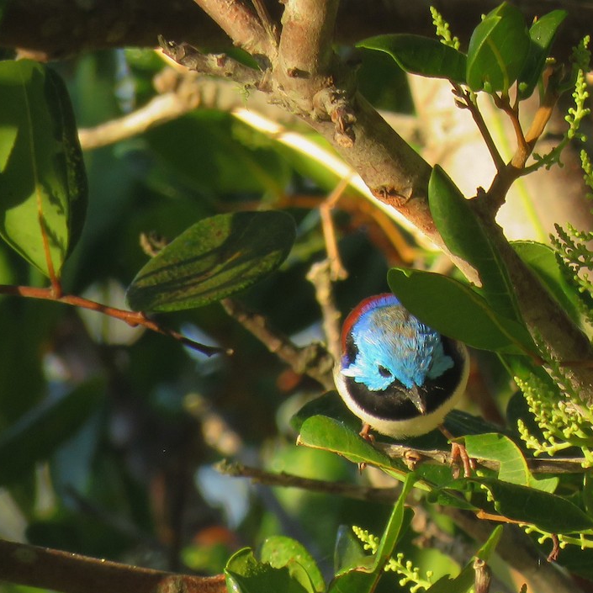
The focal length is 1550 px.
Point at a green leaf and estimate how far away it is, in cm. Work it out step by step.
Position in the image: (29, 160)
Endpoints: (6, 60), (53, 277)
Apparent size = sqrt((53 - 6)^2 + (277 - 60)^2) = 222 px
Real size: about 5.6 cm
Distance from the camera = focal length * real size / apparent size = 1550 * 5.6 / 222 = 39.1 cm
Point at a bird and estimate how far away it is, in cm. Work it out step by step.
Position in the image: (399, 369)
Endpoints: (352, 309), (468, 470)
Apparent size = sqrt((468 - 352)^2 + (470 - 309)^2) = 198 px
Real size: about 6.5 cm
Distance from the camera = focal length * real size / apparent size = 1550 * 6.5 / 198 = 50.9 cm
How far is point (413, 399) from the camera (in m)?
0.495
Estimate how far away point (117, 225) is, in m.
0.614
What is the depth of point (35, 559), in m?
0.360
